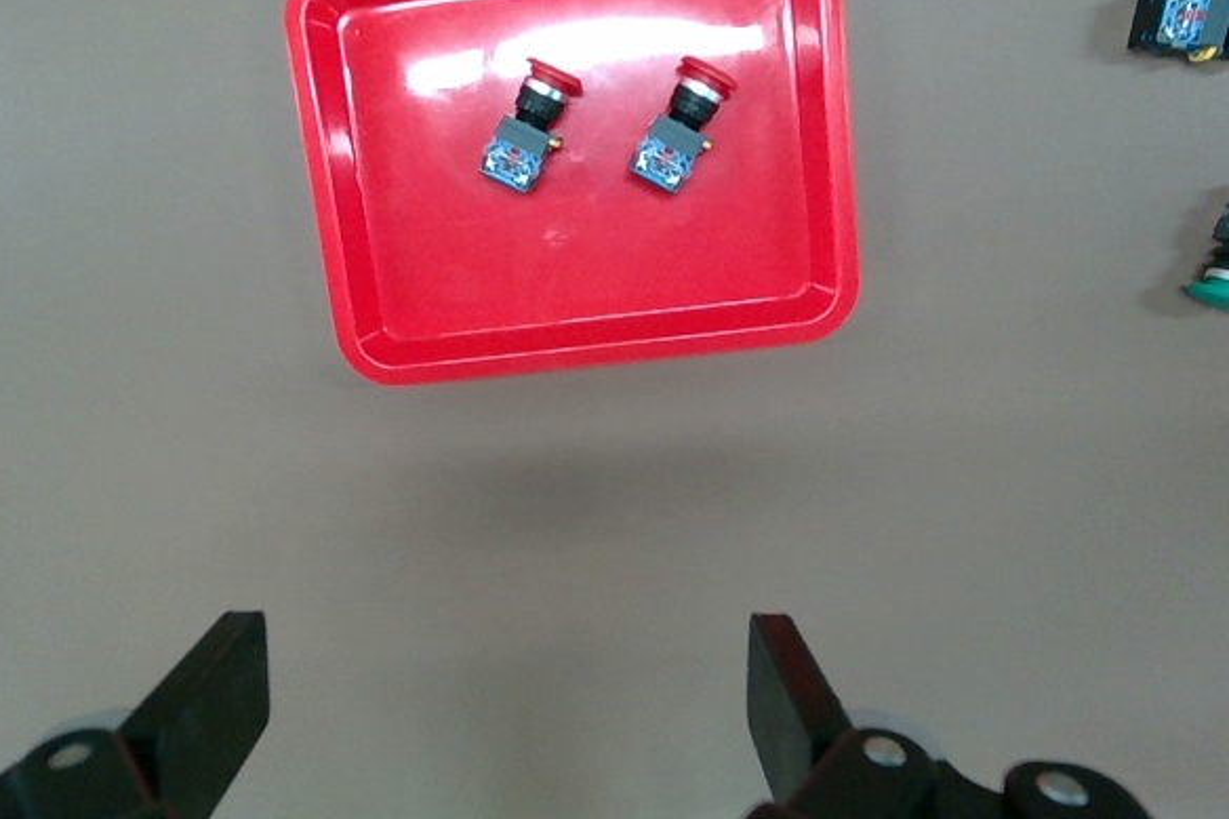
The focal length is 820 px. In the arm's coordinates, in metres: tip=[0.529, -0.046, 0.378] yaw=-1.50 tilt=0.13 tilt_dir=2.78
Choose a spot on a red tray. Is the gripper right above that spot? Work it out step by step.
Red tray: pixel (577, 325)
Going straight down, the gripper lands at: (578, 298)
Error right in the image ≈ -0.001 m
Error up in the image ≈ -0.017 m
Image right, in the arm's axes = (cos(yaw), sin(yaw)) = (cos(-1.50), sin(-1.50)) = (0.071, -0.997)
Image up, in the arm's axes = (-sin(yaw), cos(yaw)) = (0.997, 0.071)
Move = error right × image right + error up × image up = -0.001 × (0.071, -0.997) + (-0.017) × (0.997, 0.071) = (-0.017, 0.000) m
New position = tip + move = (0.529, -0.046) + (-0.017, 0.000) = (0.512, -0.046) m
Length of the move = √((-0.017)² + 0.000²) = 0.017 m
Lined up (within 0.02 m)? 0.017 < 0.02, so yes
